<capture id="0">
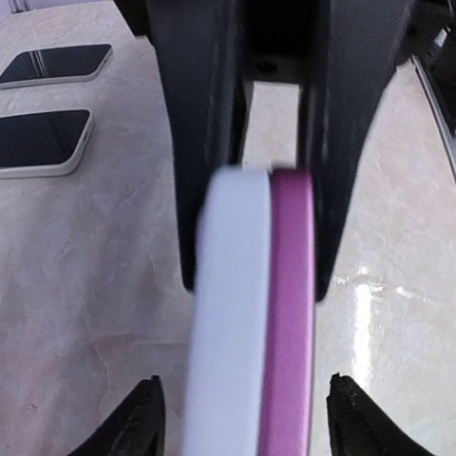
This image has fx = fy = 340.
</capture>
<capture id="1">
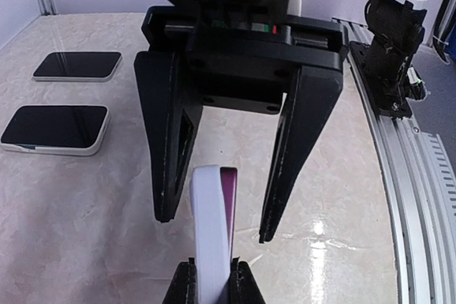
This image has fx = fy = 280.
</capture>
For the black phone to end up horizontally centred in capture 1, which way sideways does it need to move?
right
